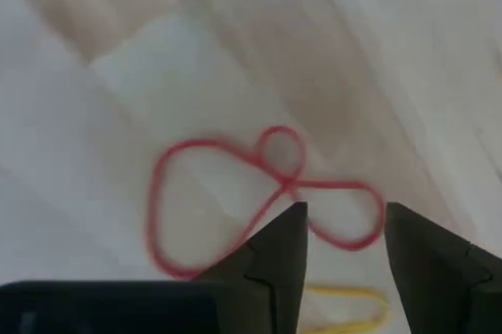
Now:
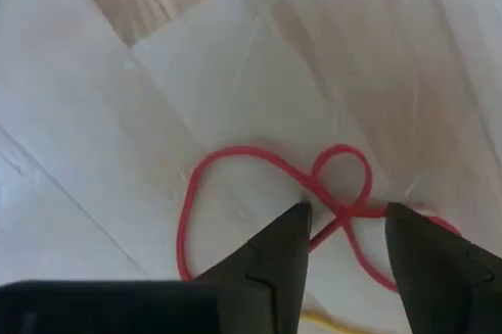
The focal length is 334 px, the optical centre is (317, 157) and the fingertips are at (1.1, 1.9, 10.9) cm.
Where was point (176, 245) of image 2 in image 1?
[145, 233]
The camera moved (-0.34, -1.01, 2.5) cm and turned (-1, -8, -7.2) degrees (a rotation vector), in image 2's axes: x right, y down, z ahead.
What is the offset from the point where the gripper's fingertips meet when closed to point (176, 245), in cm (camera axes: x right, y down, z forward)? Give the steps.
Same point in image 1: (145, 233)
Lens distortion: small
Without the rotation = (145, 233) rotated by (1, 8, 7.2) degrees = (194, 205)
Disparity in y = 205 − 245 = -40 px
Pixels from centre = 205 − 157 = 48 px
Depth = (focal length × move down − pixels from centre × move ahead) ÷ disparity = (334 × (-1.01) − 48 × 2.5) ÷ (-40) = (-337.34 − 120) ÷ (-40) = -457.34 ÷ (-40) = 11.4 cm
Right of the camera = (x − centre x) × depth ÷ focal length = (176 − 317) × 11.4 ÷ 334 = -4.8 cm
Down from the camera = (y − centre y) × depth ÷ focal length = (245 − 157) × 11.4 ÷ 334 = 3.0 cm
Offset = (right, down, depth) − fingertips = (-4.8, 3.0, 11.4) − (1.1, 1.9, 10.9) = (-5.9, 1.1, 0.5) cm
Between the fingers? no
